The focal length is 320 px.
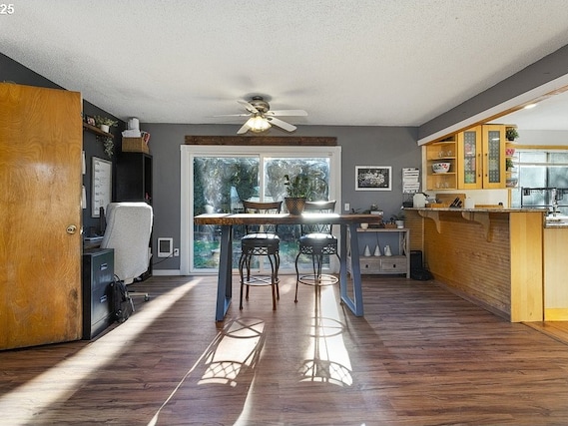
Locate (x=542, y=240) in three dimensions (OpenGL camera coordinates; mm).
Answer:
(2364, -255, -2943)

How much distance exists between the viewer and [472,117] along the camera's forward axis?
376cm

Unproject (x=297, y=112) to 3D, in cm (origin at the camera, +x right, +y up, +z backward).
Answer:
(15, 107, -345)

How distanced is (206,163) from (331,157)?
1974 mm

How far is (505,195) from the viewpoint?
17.3 feet

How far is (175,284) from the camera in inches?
174

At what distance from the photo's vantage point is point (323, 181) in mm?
5138

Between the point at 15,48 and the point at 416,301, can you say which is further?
the point at 416,301

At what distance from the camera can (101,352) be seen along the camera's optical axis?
235 centimetres

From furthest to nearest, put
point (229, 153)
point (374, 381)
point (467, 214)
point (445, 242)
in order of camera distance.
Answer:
point (229, 153) → point (445, 242) → point (467, 214) → point (374, 381)

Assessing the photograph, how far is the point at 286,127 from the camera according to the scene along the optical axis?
3830 millimetres

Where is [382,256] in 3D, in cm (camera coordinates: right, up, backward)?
(147, -65, -482)

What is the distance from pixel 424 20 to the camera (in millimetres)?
2202

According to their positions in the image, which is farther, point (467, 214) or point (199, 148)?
point (199, 148)

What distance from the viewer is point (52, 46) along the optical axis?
103 inches

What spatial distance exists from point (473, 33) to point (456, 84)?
1.09m

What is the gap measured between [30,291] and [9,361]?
46cm

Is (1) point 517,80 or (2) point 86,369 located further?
(1) point 517,80

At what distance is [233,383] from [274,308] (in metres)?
1.38

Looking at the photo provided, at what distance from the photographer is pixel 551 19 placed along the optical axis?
218 centimetres

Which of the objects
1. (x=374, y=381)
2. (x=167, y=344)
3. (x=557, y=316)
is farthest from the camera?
(x=557, y=316)

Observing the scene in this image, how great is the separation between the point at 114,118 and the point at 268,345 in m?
3.94

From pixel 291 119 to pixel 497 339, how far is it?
3.60 metres
